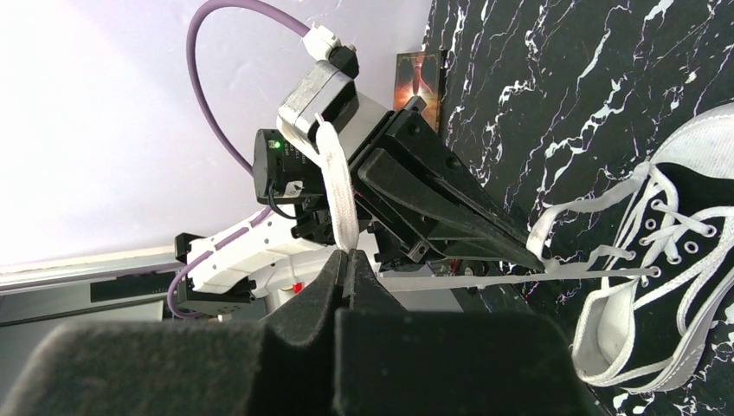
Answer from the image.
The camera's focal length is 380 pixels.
(1) Say which is more distant from the camera: the surface at (295,129) or the surface at (463,33). Return JSON.
Solution: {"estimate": "surface at (463,33)"}
(2) is the camera less than 100 centimetres away from the surface at (247,121)
Return JSON.
Solution: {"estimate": true}
(3) What is the depth value of the surface at (280,282) in cm? Return JSON.
Solution: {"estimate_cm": 54}
(4) In three-dimensional space, how far apart are the surface at (428,211) and the surface at (395,222) in cm? Return JSON.
Solution: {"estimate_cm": 4}
